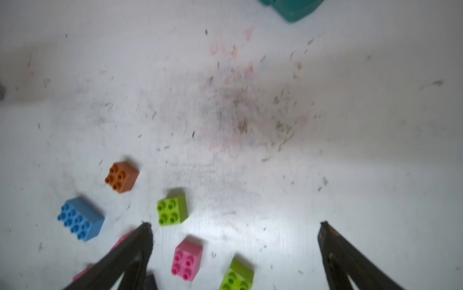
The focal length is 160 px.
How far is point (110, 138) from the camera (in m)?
0.267
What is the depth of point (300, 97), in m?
0.207
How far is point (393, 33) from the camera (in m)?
0.190
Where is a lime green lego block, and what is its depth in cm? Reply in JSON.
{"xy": [172, 213], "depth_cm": 21.8}
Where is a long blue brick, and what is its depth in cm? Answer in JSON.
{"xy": [79, 216], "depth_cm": 25.1}
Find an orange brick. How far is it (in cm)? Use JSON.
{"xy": [123, 175], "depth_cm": 23.3}
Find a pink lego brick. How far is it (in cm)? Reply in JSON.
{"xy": [188, 252], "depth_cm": 21.2}
